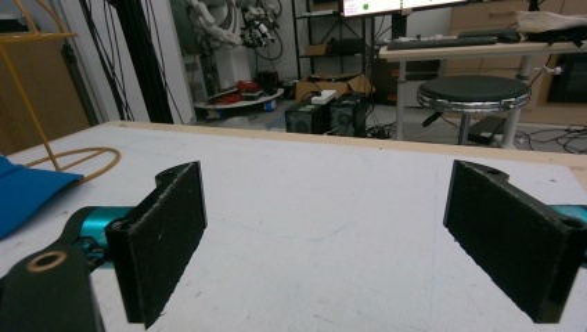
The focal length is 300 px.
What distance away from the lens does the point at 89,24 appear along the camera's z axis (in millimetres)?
1162

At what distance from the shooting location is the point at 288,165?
38.4 cm

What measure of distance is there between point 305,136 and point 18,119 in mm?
1887

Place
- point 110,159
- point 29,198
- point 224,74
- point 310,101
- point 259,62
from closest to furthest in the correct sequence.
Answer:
point 29,198 < point 110,159 < point 310,101 < point 224,74 < point 259,62

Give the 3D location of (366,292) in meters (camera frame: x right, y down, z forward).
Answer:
(0.048, 0.084, 0.198)

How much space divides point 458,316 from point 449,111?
2.798 feet

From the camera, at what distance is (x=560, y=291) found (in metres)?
0.064

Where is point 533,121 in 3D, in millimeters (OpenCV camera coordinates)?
(1721, -318, 2135)

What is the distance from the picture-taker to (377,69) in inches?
110.05

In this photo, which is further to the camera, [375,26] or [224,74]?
[224,74]

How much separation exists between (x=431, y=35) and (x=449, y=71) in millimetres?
545

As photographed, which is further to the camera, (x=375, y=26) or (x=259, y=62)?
(x=259, y=62)

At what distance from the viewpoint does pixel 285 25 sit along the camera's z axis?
3.288m

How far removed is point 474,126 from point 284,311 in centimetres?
226.5

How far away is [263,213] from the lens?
0.958 ft

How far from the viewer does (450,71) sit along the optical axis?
88.57 inches

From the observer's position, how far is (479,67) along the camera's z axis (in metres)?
2.127
